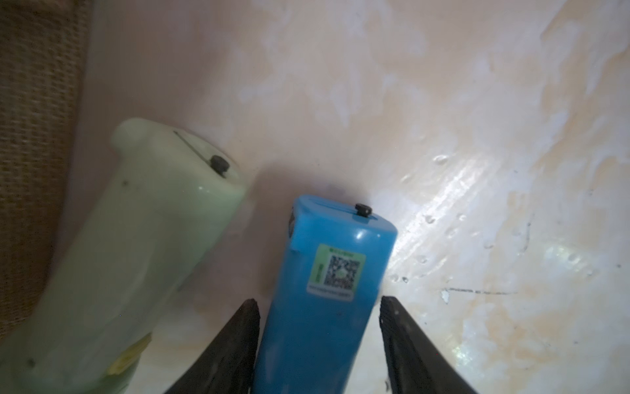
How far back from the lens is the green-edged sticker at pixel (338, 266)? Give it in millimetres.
Somewhere near 68 millimetres.

